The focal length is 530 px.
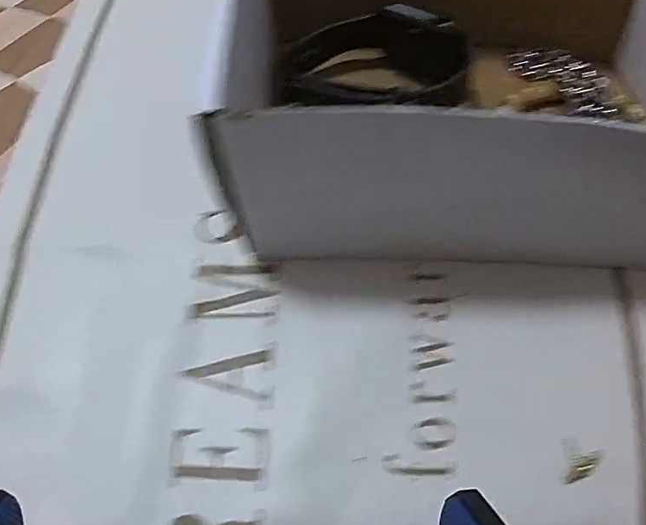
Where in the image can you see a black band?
[379, 58]

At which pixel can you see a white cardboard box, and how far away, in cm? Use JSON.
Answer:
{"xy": [481, 179], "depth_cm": 13.4}

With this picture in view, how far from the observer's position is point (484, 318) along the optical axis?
0.546ft

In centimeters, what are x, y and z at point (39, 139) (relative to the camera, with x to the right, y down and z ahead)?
(-12.7, -6.1, 21.4)

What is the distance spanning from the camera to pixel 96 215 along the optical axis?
191mm

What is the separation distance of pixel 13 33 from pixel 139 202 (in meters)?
0.183

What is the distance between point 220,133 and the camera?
121mm

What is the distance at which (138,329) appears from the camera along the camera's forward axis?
0.167m

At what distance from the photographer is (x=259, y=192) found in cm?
14.2

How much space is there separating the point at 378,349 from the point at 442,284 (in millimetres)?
32

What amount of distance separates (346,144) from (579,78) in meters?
0.157

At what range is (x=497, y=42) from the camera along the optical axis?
0.742ft

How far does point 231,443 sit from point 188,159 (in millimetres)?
111

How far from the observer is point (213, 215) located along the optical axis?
188mm

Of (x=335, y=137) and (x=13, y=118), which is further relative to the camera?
(x=13, y=118)

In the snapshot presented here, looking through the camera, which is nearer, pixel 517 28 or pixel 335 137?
pixel 335 137

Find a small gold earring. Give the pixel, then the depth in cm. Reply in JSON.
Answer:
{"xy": [577, 462], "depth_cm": 14.3}

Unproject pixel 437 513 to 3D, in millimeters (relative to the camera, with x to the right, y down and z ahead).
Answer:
(35, 70, 138)

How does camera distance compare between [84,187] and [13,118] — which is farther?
[13,118]

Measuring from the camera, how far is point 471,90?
214 mm

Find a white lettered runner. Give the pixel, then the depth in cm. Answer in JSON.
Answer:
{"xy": [223, 446], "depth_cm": 14.8}
